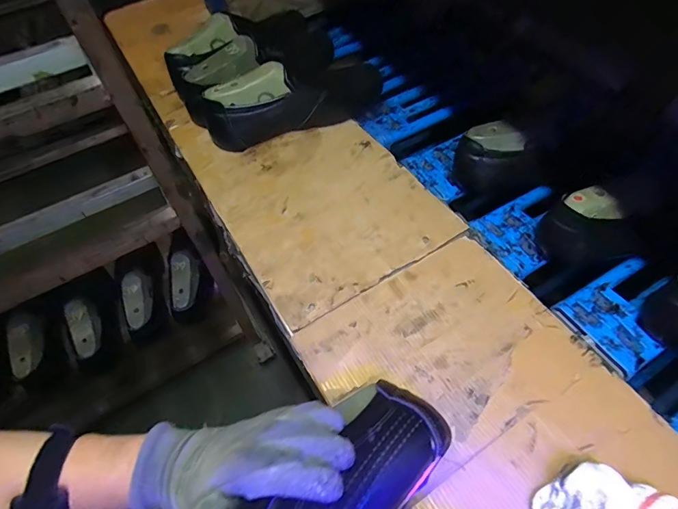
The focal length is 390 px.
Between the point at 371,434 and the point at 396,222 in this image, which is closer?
the point at 371,434

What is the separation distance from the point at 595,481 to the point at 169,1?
3.288 feet

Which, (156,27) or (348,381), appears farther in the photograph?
(156,27)

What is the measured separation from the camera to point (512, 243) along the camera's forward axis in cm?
48.6

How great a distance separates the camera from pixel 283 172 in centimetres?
53.1

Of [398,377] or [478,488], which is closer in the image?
[478,488]

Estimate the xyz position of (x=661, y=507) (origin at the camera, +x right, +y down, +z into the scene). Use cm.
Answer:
(23.0, 18.0, 28.2)

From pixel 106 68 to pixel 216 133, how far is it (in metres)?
0.15

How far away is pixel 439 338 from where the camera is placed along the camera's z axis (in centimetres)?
39.3

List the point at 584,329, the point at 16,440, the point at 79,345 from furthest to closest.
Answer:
the point at 79,345
the point at 584,329
the point at 16,440

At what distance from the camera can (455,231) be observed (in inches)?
18.29

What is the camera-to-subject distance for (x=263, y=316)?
1.09 m

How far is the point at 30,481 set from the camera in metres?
0.29

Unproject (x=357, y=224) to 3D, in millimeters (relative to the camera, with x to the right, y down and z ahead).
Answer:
(22, -37, 475)

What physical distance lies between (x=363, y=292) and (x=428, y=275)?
7.6 cm

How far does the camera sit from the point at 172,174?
54.8 cm

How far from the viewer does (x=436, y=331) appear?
0.40 meters

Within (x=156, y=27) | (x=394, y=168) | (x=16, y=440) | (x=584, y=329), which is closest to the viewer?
(x=16, y=440)

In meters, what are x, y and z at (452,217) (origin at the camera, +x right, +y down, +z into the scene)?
(0.137, -0.044, 0.476)

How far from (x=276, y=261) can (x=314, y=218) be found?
75 mm

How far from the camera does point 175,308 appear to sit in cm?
67.3

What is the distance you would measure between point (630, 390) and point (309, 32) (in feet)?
2.21

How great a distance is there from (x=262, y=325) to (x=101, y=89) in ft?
2.44
